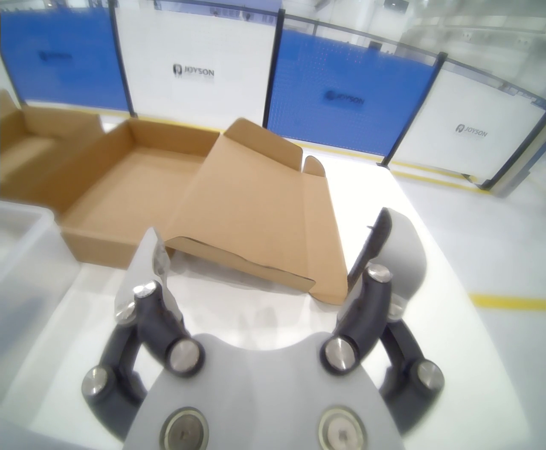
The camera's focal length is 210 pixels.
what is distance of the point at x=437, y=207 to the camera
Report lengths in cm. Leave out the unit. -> 205.2
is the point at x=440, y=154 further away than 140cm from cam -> yes
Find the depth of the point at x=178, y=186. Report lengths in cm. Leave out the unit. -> 40.8
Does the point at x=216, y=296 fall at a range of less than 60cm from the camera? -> yes
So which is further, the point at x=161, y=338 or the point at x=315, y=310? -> point at x=315, y=310
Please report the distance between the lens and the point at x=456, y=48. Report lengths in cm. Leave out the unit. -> 168.1
